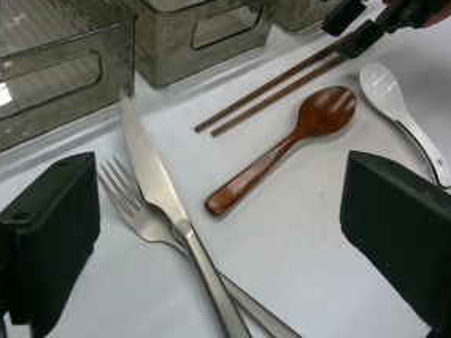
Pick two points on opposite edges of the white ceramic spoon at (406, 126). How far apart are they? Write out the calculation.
Physical size: about 13.2 cm
Endpoints: (365, 65), (447, 186)
Apparent size = sqrt((447 - 365)^2 + (186 - 65)^2) = 146 px
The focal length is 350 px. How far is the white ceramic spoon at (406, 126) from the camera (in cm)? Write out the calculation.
Distance = focal length * physical size / apparent size = 350 * 13.2 / 146 = 31.6 cm
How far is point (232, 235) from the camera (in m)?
0.233
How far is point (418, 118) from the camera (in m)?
0.333
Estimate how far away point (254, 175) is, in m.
0.260
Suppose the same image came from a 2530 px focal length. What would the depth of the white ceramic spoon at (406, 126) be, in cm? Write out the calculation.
Distance = focal length * physical size / apparent size = 2530 * 13.2 / 146 = 228.7 cm
